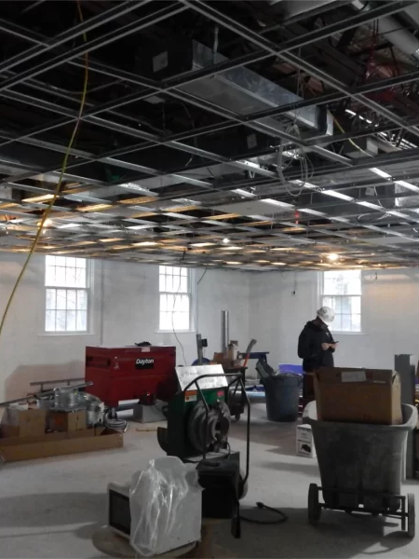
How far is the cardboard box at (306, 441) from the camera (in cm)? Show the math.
Opposite edges: (303, 424), (306, 457)
Real span ≈ 34.3 cm
Span in pixels = √((306 − 303)² + (457 − 424)²) = 33 px
Focal length ≈ 570 px
Depth = focal length × real span / span in pixels = 570 × 34.3 / 33 = 592.5 cm
